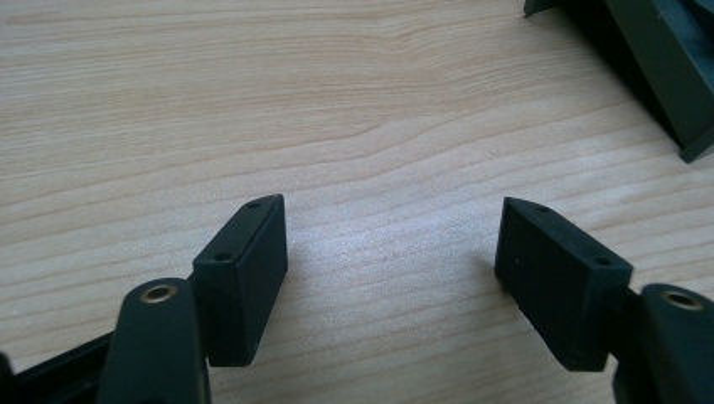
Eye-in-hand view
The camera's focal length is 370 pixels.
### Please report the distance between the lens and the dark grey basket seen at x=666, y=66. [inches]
5.0 in

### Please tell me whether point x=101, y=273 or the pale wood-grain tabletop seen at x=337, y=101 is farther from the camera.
the pale wood-grain tabletop seen at x=337, y=101

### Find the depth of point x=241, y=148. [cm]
13.3 cm

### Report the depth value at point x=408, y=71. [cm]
15.2 cm

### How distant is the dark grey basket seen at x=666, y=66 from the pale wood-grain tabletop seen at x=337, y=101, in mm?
117 mm

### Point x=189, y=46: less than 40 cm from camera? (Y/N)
Y

